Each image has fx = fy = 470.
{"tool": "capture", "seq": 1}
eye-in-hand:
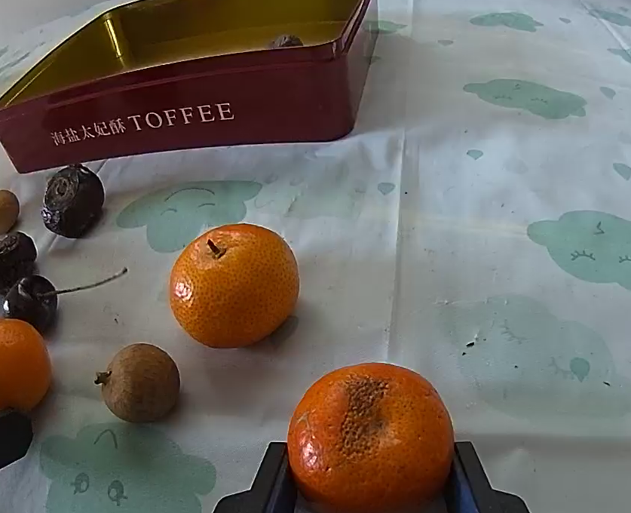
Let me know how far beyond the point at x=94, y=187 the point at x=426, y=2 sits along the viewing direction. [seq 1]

16.2 cm

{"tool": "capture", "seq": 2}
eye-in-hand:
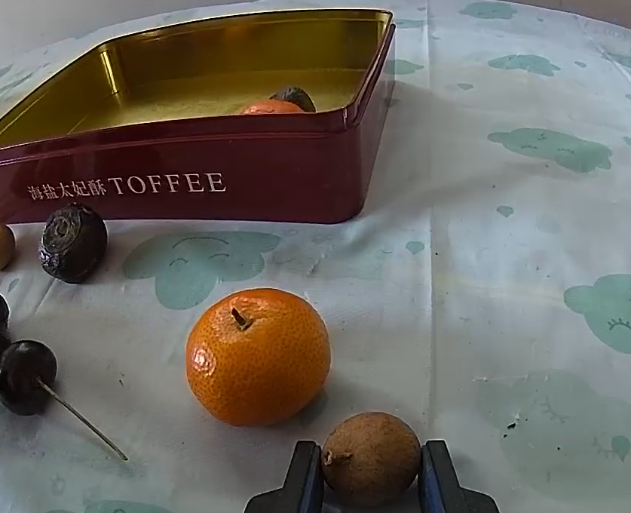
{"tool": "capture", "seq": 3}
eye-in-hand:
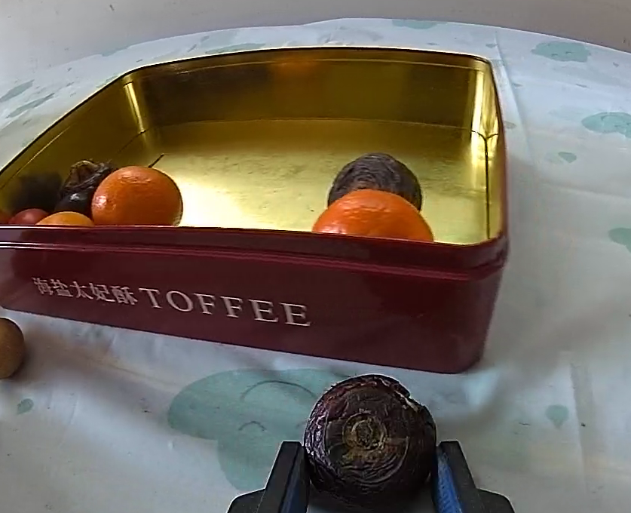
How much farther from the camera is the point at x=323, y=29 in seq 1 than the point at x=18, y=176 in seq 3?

11.3 cm

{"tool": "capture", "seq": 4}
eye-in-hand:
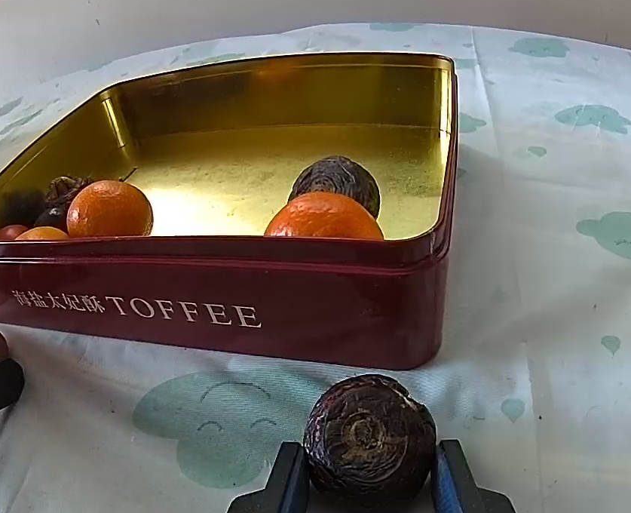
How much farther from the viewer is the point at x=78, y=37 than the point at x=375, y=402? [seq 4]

60.2 cm

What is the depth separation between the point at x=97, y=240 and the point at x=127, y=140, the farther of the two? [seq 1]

3.9 cm

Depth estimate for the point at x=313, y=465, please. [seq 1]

9.5 cm

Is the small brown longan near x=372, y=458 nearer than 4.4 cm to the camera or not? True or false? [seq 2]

false

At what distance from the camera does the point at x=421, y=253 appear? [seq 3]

11.5 cm

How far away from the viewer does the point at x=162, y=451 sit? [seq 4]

13.4 cm

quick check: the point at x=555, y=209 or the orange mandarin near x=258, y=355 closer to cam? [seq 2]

the orange mandarin near x=258, y=355

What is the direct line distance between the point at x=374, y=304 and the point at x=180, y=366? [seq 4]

7.7 cm

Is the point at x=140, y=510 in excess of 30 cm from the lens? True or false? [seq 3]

false

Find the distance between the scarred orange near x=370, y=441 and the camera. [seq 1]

9.4 cm

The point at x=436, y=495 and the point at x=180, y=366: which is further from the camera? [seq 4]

the point at x=180, y=366

